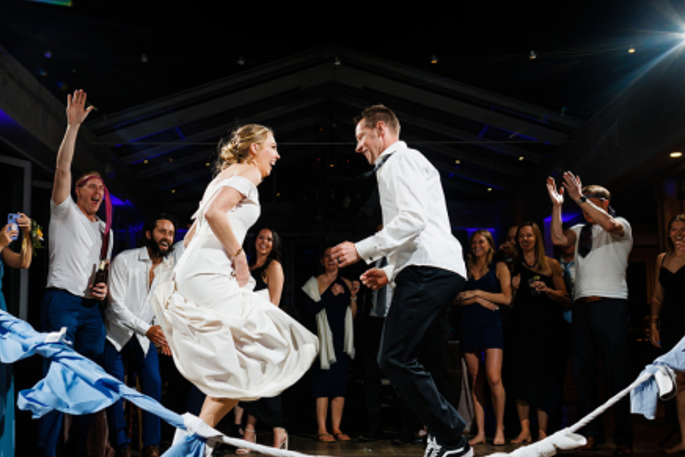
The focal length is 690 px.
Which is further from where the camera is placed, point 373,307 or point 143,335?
point 373,307

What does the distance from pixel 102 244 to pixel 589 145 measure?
5.80 m

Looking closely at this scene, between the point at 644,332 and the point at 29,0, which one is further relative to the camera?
the point at 644,332

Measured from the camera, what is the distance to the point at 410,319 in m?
2.80

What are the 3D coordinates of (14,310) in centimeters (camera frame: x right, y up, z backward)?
(-323, -81, -685)

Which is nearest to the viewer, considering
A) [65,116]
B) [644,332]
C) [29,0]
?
[29,0]

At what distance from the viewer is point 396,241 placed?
2.84 m

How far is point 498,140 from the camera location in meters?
8.96

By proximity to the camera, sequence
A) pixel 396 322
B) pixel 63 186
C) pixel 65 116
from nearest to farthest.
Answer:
pixel 396 322 → pixel 63 186 → pixel 65 116

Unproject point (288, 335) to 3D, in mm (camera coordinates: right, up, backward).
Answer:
(-227, -450, -2890)

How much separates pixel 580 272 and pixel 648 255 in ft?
20.0

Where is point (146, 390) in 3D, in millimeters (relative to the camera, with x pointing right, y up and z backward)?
(-1192, -988, -4202)

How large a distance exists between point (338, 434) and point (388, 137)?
288 centimetres

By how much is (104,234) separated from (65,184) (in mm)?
456

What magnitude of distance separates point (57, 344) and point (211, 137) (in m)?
7.24

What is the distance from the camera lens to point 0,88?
5.89 meters

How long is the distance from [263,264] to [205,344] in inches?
74.3

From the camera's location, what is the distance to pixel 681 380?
14.0ft

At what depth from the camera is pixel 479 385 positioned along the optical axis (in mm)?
5157

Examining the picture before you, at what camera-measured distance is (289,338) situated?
9.49 ft

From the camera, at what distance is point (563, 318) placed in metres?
5.09

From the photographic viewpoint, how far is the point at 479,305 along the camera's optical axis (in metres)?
5.04

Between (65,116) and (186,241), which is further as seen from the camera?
(65,116)
